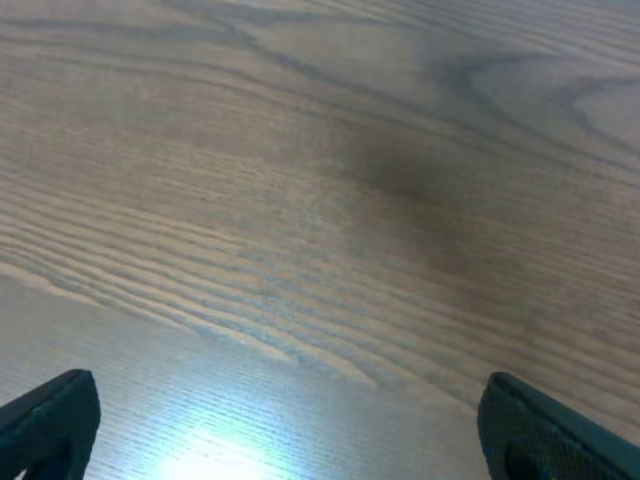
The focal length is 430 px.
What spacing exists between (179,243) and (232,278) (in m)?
0.05

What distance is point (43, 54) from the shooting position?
0.36m

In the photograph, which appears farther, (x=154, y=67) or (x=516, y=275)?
(x=154, y=67)

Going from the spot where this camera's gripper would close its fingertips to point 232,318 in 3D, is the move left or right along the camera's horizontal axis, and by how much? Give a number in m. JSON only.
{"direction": "left", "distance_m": 0.057}

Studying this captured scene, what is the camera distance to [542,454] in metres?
0.07

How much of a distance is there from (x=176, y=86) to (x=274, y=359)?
0.775ft

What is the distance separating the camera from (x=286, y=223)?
0.33 meters

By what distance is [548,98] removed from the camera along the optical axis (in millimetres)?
357

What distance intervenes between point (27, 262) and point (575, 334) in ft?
1.37

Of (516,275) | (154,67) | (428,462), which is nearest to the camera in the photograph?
(428,462)

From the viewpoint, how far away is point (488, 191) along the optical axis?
1.120 ft

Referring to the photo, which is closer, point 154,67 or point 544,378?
point 544,378

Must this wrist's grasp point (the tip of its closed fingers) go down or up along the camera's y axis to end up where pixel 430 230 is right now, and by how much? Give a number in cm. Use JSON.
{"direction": "up", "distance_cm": 4.1}

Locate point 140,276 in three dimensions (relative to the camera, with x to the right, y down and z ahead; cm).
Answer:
(-13.9, 2.8, 32.4)

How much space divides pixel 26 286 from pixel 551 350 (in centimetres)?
39.7

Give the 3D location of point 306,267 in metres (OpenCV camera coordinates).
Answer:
(-0.012, 0.021, 0.328)

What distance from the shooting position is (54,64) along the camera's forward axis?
0.35 meters

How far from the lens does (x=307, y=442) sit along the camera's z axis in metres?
0.31

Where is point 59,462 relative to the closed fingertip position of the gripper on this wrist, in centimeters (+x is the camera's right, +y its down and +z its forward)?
(-4.1, 0.9, -1.6)

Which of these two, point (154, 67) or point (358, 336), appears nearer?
point (358, 336)

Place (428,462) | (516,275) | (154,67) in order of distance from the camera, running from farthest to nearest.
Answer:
(154,67) → (516,275) → (428,462)

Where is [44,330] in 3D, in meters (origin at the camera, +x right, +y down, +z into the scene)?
(-0.212, 0.069, 0.315)

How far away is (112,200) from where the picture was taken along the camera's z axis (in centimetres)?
33.4

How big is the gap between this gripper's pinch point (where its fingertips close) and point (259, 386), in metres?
0.23

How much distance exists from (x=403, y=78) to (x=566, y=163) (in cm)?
14.2

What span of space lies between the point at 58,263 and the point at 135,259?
0.06 metres

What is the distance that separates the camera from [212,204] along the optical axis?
335 millimetres
